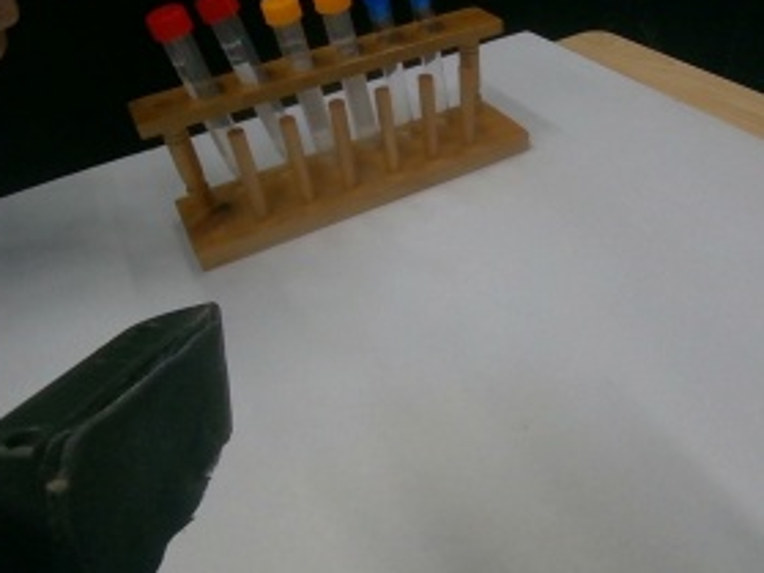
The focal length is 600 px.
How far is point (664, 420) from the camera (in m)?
0.263
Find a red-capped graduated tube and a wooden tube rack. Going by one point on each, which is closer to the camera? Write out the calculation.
Red-capped graduated tube: at (168, 20), depth: about 31.3 cm
Wooden tube rack: at (275, 204), depth: about 38.3 cm
Comparison: 31.3 < 38.3
Closer: red-capped graduated tube
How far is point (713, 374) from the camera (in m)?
0.279
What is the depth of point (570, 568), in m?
0.220
